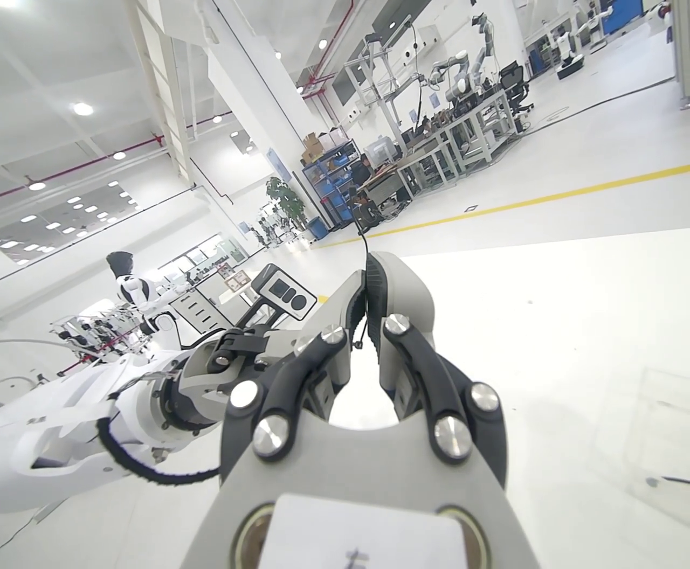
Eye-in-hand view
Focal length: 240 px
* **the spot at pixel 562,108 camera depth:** 3.63 metres.
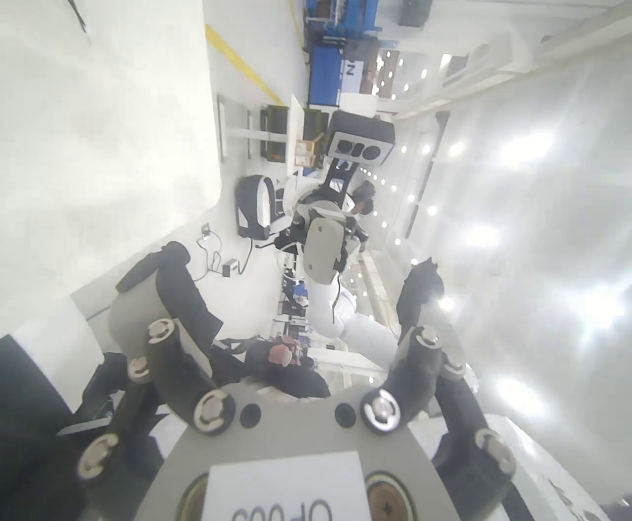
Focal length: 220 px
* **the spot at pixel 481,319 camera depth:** 4.26 metres.
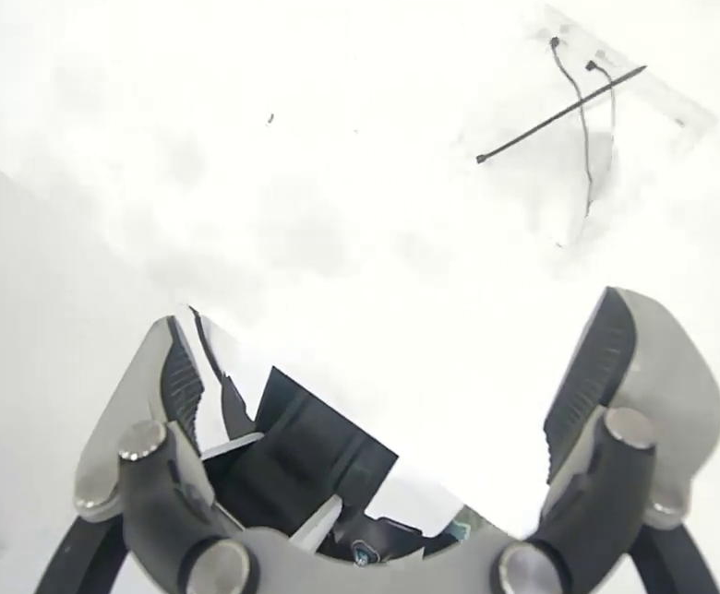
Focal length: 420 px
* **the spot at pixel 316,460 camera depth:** 0.77 metres.
